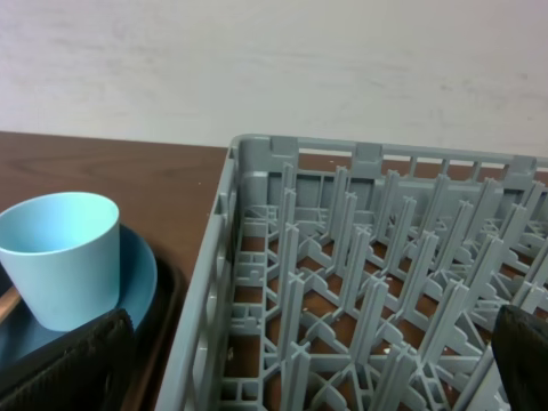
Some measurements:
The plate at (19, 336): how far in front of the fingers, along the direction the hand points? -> Looks like 12.7 centimeters.
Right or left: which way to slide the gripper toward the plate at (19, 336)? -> Left, as far as I can tell.
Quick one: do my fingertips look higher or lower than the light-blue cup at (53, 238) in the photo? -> In the photo, the fingertips appear lower than the light-blue cup at (53, 238).
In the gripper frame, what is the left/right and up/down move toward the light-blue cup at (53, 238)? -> Go 19.2 centimeters to the left and 6.8 centimeters down.
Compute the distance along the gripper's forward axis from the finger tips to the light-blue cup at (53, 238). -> About 16.9 centimeters.
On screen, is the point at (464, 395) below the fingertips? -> Yes.
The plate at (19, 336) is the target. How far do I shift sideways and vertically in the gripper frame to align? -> In the gripper frame, pointing the fingers straight at the plate at (19, 336) calls for a shift of 20.6 centimeters to the left and 12.5 centimeters down.
